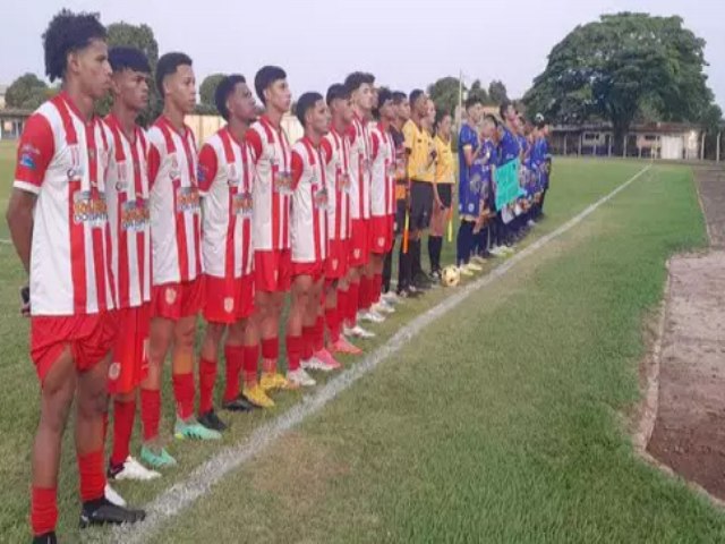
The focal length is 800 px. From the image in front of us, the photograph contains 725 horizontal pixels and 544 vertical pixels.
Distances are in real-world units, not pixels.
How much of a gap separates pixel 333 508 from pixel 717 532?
5.65ft

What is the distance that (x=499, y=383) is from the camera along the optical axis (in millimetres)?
5562

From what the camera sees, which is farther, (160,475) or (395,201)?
(395,201)

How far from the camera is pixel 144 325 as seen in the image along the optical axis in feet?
12.4

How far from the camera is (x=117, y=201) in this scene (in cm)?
354

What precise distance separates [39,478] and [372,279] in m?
4.70

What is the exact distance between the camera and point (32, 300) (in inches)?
123

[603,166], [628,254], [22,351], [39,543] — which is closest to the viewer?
[39,543]

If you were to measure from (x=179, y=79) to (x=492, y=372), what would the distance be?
2998 millimetres

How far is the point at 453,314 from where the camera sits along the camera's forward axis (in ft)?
25.7

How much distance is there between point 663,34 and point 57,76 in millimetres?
73595

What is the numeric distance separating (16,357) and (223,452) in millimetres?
2651

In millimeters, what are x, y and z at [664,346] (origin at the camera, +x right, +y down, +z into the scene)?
(2621, 644, 6953)

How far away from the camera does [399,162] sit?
27.1ft

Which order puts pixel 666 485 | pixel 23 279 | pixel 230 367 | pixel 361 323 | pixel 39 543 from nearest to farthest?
pixel 39 543 < pixel 666 485 < pixel 230 367 < pixel 361 323 < pixel 23 279

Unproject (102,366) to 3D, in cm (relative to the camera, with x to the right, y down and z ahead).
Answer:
(-109, 40, 336)

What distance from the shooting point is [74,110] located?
321cm

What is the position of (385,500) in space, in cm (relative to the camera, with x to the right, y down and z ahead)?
(11, 107, 377)

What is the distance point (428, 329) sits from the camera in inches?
284

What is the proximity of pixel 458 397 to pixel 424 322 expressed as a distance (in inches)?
89.7

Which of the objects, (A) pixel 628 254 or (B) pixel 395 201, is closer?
(B) pixel 395 201

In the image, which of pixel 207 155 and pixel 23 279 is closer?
pixel 207 155

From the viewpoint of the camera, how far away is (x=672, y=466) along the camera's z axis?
4418mm
